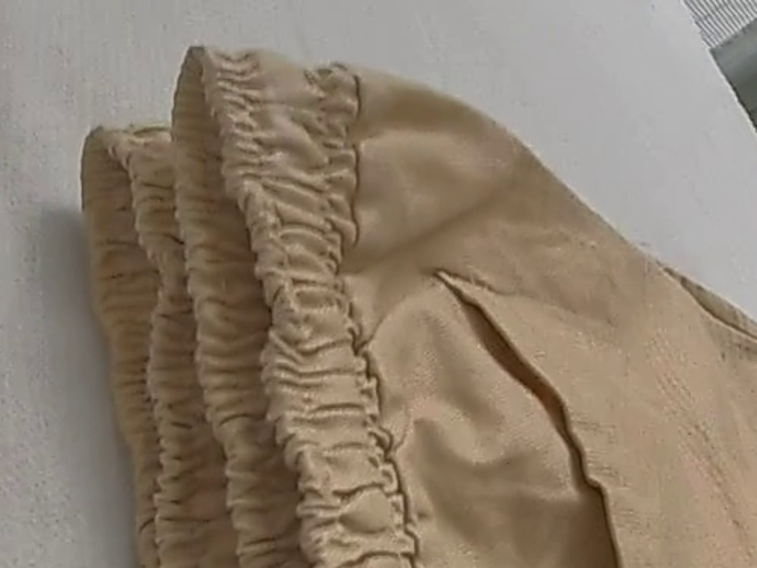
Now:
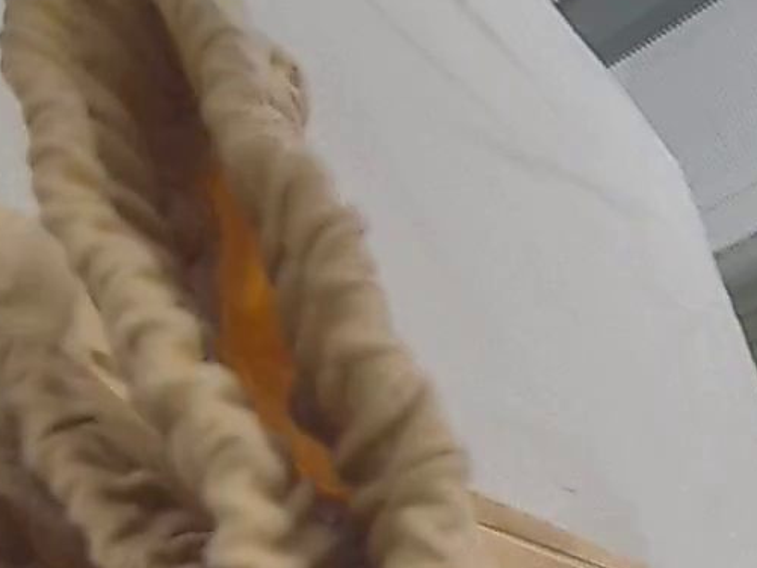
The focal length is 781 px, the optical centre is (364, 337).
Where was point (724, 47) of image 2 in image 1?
out of view
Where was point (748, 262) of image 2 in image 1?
[743, 58]
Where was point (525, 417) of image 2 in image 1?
[577, 173]
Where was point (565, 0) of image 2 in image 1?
out of view
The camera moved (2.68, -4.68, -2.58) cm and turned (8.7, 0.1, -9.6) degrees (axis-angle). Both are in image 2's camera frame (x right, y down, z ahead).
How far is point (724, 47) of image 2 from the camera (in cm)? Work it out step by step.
Match in image 1: out of view, so can't triangulate
Depth by eye ≈ 136.6 cm
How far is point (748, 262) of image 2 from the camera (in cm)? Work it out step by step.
Match in image 1: (743, 58)
Lens distortion: too large to triangulate
Depth by eye ≈ 167.1 cm
